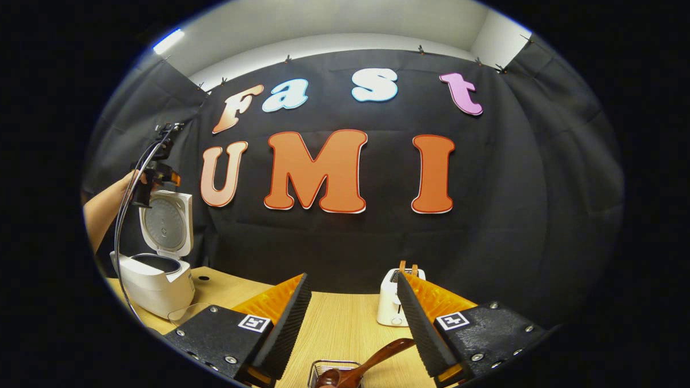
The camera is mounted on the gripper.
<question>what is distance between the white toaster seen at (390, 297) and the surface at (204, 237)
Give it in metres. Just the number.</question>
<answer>0.908</answer>
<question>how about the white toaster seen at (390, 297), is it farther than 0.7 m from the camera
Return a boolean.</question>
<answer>False</answer>
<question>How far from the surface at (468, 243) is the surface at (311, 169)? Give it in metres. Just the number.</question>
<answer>0.656</answer>
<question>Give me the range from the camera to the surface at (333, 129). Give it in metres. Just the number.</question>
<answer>0.619</answer>
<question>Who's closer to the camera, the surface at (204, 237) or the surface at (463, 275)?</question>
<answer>surface at (463, 275)</answer>
